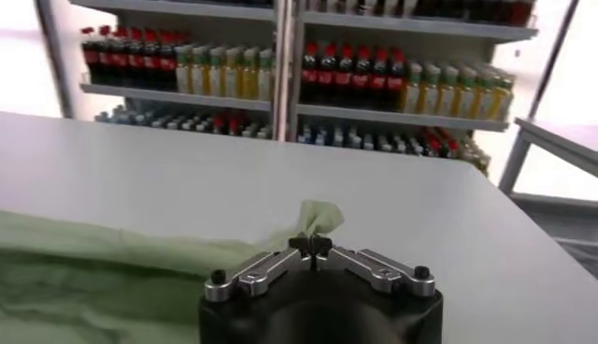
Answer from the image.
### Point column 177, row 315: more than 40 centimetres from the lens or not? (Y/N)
N

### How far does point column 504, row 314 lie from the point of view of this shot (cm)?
28.0 centimetres

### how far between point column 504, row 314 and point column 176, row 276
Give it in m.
0.296 metres

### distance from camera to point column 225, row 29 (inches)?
60.3 inches

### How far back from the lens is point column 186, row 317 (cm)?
25.6 centimetres

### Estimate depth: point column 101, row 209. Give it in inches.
14.8 inches

